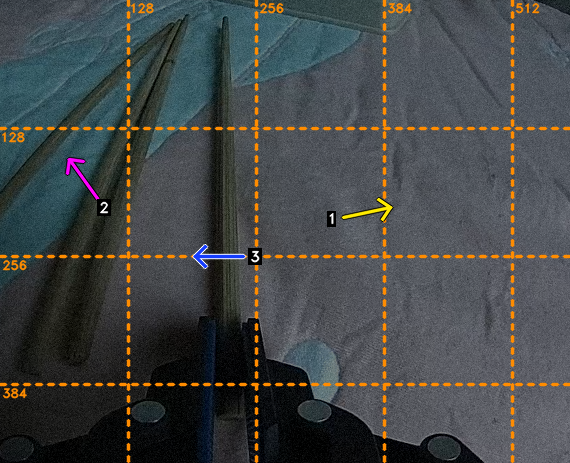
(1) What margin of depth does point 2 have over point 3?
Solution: 2.8 cm
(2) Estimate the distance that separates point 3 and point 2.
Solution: 8.4 cm
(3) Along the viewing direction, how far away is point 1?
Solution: 16.2 cm
